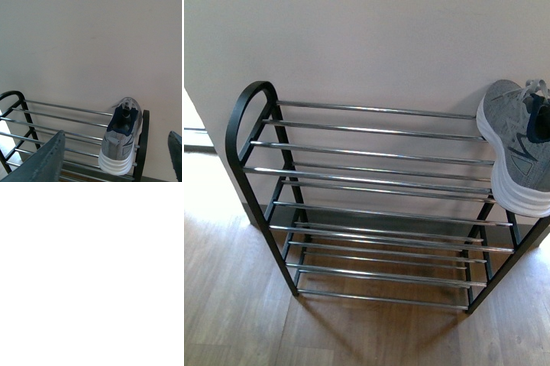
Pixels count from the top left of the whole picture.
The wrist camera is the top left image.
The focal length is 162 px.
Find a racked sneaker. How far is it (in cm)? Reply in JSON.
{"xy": [121, 138], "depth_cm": 33.7}
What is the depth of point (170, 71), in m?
0.47
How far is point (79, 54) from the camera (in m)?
0.51
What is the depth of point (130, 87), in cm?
52.2
